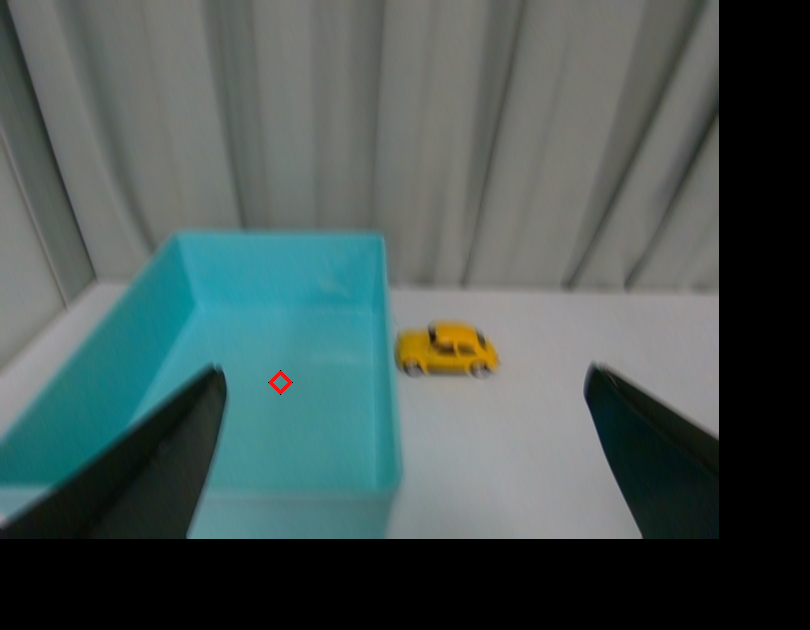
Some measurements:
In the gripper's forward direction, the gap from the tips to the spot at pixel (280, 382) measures 10.2 inches.
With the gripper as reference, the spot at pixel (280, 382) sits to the left.
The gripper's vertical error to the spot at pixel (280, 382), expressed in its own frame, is 9.7 inches down.
